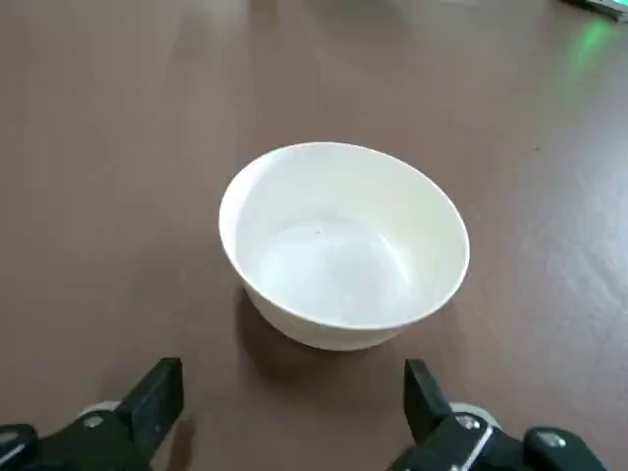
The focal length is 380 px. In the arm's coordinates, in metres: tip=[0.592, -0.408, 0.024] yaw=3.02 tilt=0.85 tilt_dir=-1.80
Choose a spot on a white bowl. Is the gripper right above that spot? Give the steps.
White bowl: at (343, 246)
Going straight down, the gripper lands at: (292, 385)
Gap right in the image: about 0.027 m
Gap up in the image: about 0.082 m
Image right, in the arm's axes = (cos(yaw), sin(yaw)) = (cos(3.02), sin(3.02)) = (-0.993, 0.121)
Image up, in the arm's axes = (-sin(yaw), cos(yaw)) = (-0.121, -0.993)
Move = gap right * image right + gap up * image up = 0.027 * (-0.993, 0.121) + 0.082 * (-0.121, -0.993) = (-0.037, -0.078) m
New position = tip + move = (0.592, -0.408) + (-0.037, -0.078) = (0.555, -0.486) m
Distance to move = sqrt((-0.037)^2 + (-0.078)^2) = 0.086 m
Lined up (within 0.02 m)? 0.086 >= 0.02, so no
